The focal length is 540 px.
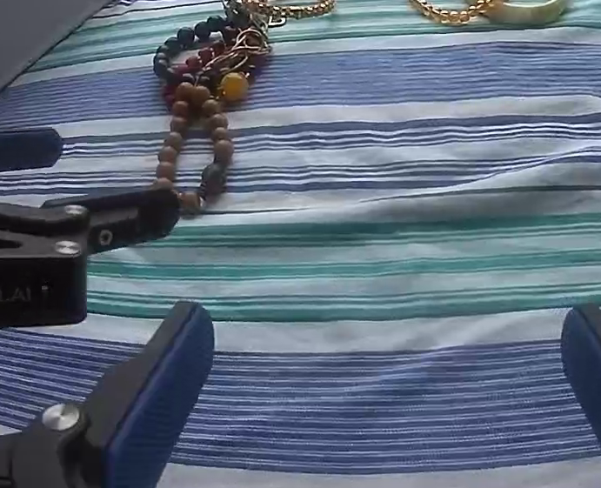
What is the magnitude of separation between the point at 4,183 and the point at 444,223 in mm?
283

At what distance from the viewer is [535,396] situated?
193 mm

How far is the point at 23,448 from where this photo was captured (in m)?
0.077

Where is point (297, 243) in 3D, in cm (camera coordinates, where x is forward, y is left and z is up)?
(25.5, 0.1, 0.0)

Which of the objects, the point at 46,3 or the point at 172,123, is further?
the point at 46,3

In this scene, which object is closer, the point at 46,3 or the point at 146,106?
the point at 146,106

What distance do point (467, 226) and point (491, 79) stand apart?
0.106 m

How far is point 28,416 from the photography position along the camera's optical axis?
23.2cm

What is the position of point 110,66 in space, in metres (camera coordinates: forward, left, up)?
(0.374, 0.149, 0.128)

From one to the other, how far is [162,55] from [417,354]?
0.846ft

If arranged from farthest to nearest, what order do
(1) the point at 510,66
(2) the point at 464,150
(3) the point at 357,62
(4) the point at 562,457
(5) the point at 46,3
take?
(5) the point at 46,3 → (3) the point at 357,62 → (1) the point at 510,66 → (2) the point at 464,150 → (4) the point at 562,457

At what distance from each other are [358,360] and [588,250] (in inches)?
4.62

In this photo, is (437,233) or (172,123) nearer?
(437,233)

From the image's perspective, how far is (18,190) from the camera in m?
0.318

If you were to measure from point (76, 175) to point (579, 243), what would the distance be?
0.942ft

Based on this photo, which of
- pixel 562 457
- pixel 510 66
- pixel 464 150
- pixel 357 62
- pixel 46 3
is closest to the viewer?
pixel 562 457

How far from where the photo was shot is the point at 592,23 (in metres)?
0.300

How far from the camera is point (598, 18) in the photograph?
0.301 meters

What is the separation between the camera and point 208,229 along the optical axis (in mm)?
265

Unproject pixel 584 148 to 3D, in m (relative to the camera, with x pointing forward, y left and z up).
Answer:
(0.248, -0.147, 0.047)

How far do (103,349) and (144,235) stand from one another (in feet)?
0.312

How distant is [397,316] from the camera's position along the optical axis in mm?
227

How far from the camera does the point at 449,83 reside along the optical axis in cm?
29.6
